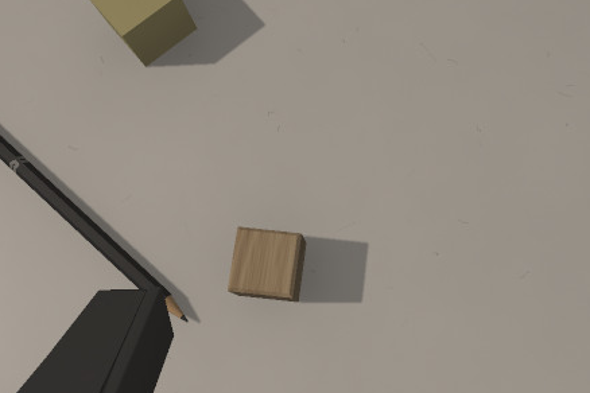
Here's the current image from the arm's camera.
**Question:** the pencil less than 30 cm from the end effector fingertips
Reply YES or NO.
**Answer:** YES

**Question:** Is the cube @ 140,7 at a distance of less than 50 cm from the tips of the gripper fingers? Reply YES or NO.
**Answer:** YES

**Question:** Is the gripper going to be short of the cube @ 267,264 even after moving 5 cm in the direction it points? Reply YES or NO.
**Answer:** YES

**Question:** Sideways move to line up with the cube @ 267,264, please. Use centimeters.
**Answer:** Around 5.2 cm to the left.

**Question:** How far apart sideways are the gripper tips and point 124,3, and in what direction? Use centimeters.
**Answer:** Best guess: 11.4 cm to the left.

**Question:** In the direction the gripper is pointing, how far off is point 124,3? Use centimeters.
**Answer:** Approximately 18.9 cm.

